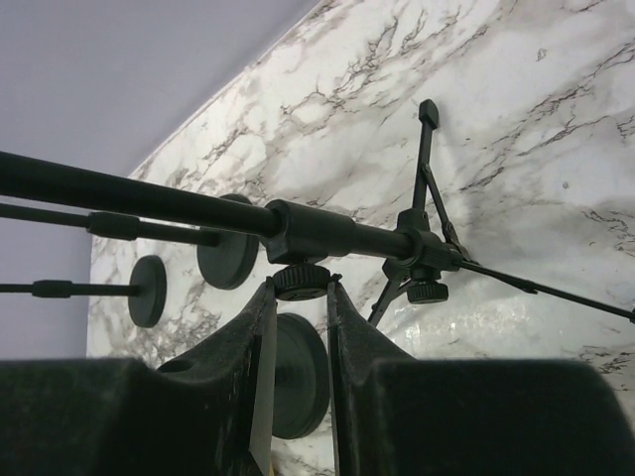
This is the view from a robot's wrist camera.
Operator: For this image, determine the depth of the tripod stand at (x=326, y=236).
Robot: Approx. 15.0 cm.
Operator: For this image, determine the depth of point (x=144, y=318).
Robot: Approx. 56.5 cm.
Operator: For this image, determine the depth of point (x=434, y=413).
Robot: Approx. 3.1 cm.
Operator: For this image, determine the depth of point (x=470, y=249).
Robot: Approx. 25.3 cm.
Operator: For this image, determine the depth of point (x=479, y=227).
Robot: Approx. 25.1 cm.
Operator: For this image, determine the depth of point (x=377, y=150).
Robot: Approx. 31.7 cm.
